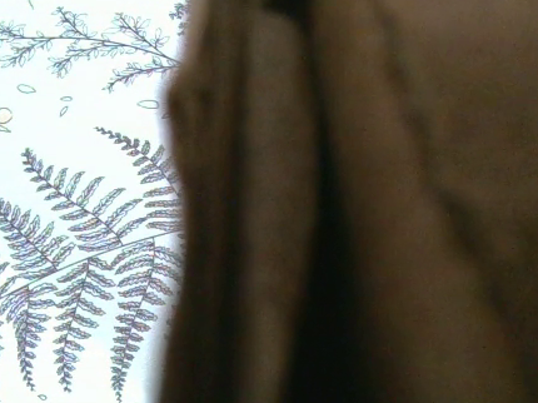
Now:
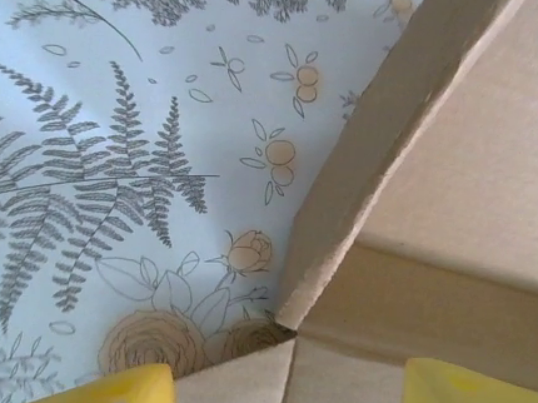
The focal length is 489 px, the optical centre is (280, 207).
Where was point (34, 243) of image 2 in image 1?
[143, 300]
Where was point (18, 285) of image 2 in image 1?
[129, 349]
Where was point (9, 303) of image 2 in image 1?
[122, 369]
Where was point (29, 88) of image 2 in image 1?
[127, 144]
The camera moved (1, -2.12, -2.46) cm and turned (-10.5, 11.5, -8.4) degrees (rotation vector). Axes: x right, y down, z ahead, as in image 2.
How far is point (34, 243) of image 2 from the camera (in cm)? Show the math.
Same point in image 1: (143, 300)
Lens distortion: small
Corrected for the turn = (143, 300) rotated by (10.5, -11.5, 8.4) degrees = (26, 183)
Shift in y = 183 − 243 = -60 px
Pixels from centre = 183 − 207 = -24 px
Depth = (focal length × move down − pixels from centre × move ahead) / shift = (489 × (-2.12) − (-24) × (-2.46)) / (-60) = (-1036.68 − 59.04) / (-60) = -1095.72 / (-60) = 18.3 cm
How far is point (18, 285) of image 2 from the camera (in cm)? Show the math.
Same point in image 1: (129, 349)
Lens distortion: small
Corrected for the turn = (129, 349) rotated by (10.5, -11.5, 8.4) degrees = (6, 232)
Shift in y = 232 − 285 = -53 px
Pixels from centre = 232 − 207 = 25 px
Depth = (focal length × move down − pixels from centre × move ahead) / shift = (489 × (-2.12) − 25 × (-2.46)) / (-53) = (-1036.68 − (-61.5)) / (-53) = -975.18 / (-53) = 18.4 cm
